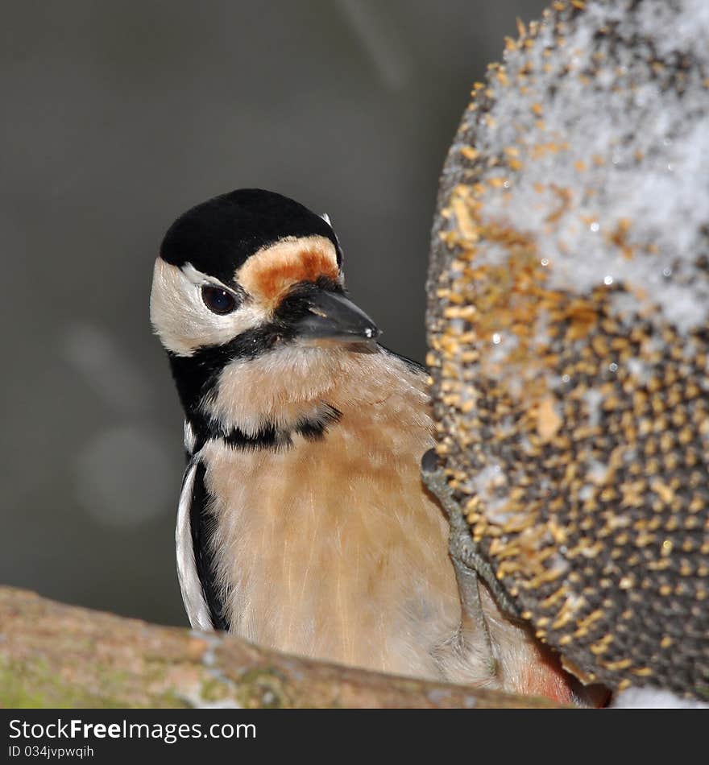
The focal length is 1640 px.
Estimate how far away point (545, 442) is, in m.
0.214
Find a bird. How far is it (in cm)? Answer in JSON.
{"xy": [315, 462], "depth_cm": 28.7}
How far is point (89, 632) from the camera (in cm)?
21.7
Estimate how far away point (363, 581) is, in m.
0.277
